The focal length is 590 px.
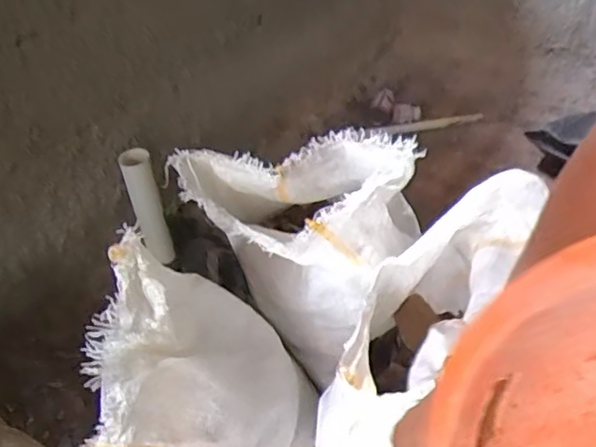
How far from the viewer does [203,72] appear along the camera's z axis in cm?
125.2

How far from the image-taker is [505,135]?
1.657m

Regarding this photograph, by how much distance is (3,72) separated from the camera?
957 millimetres

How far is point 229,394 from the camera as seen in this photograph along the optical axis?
0.713m

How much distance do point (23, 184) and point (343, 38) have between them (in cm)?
98.3

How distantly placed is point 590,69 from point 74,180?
1.330 meters

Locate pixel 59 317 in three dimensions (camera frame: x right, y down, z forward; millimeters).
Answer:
(-466, 183, 1151)

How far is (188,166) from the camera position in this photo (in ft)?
2.577

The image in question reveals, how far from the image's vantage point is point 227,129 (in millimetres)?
1461

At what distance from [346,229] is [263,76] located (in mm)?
808

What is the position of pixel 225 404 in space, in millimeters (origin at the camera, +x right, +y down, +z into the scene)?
(-86, 215, 702)

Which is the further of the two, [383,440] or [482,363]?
[383,440]

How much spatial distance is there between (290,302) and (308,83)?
0.872m

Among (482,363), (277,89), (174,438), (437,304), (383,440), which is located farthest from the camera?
(277,89)

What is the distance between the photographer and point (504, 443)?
17.47 inches

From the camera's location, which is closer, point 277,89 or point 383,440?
point 383,440

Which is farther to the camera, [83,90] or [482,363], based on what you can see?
[83,90]

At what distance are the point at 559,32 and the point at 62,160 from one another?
1.282 m

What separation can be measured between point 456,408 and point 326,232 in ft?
1.204

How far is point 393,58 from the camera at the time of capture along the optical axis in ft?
6.259

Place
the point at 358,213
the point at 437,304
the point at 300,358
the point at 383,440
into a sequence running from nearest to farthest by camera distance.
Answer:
the point at 383,440 → the point at 358,213 → the point at 437,304 → the point at 300,358

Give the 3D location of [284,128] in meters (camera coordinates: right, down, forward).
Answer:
(-0.037, -0.264, 1.628)

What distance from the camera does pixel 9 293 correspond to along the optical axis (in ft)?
3.515
